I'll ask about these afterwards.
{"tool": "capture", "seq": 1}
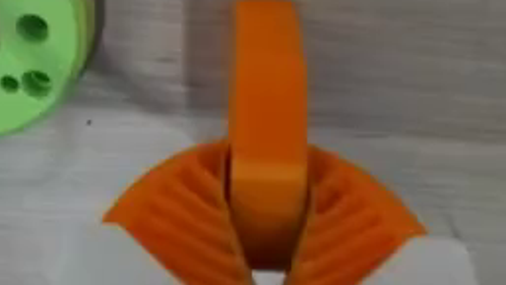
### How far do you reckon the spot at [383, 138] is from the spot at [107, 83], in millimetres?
I'd say 101 mm.

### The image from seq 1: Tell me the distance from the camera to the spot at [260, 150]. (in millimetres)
It's 185 mm away.

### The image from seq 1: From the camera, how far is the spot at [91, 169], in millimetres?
It's 272 mm away.

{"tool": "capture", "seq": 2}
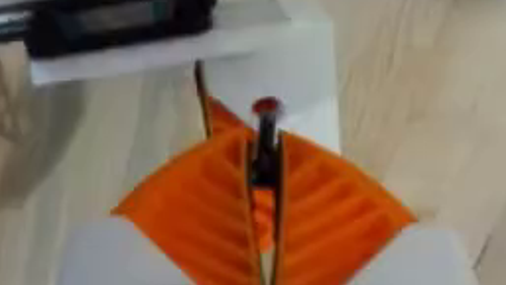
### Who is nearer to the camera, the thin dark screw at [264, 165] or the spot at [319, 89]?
The thin dark screw at [264, 165] is closest.

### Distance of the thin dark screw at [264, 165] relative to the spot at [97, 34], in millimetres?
57 mm

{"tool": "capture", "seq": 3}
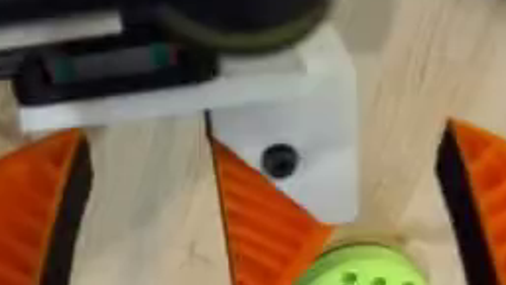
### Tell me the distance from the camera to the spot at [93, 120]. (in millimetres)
That's 199 mm.

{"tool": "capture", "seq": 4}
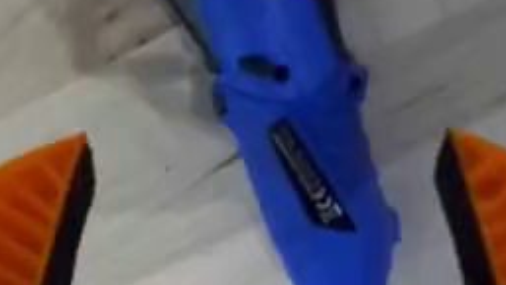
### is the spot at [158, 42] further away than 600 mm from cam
No.

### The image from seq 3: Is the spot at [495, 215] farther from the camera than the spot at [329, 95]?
No.

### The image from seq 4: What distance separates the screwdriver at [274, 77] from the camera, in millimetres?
247 mm, roughly.

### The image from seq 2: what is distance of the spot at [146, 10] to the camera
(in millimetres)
About 190 mm.

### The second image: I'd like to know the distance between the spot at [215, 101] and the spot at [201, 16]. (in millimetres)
It's about 34 mm.

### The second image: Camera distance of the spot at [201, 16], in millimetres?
196 mm or so.

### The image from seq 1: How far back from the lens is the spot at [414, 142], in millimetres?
It's 265 mm away.

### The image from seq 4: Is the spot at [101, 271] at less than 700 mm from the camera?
Yes.

